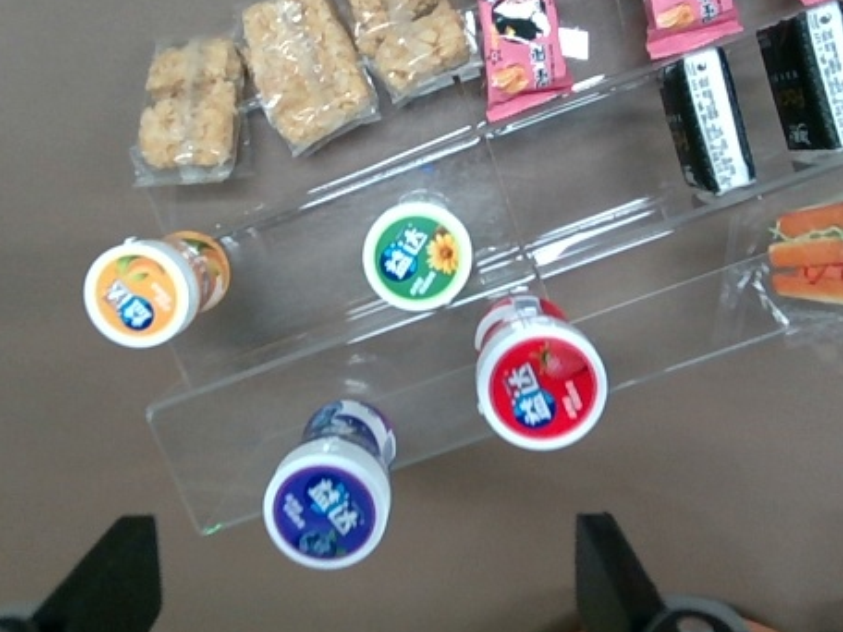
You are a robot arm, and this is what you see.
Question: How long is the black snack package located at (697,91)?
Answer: 7.3 centimetres

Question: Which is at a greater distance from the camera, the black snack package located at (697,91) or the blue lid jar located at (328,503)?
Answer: the black snack package

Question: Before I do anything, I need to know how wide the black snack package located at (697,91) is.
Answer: 3.4 centimetres

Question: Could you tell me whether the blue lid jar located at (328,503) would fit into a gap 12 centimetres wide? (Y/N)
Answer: Y

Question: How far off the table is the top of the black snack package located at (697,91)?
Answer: 14.4 centimetres

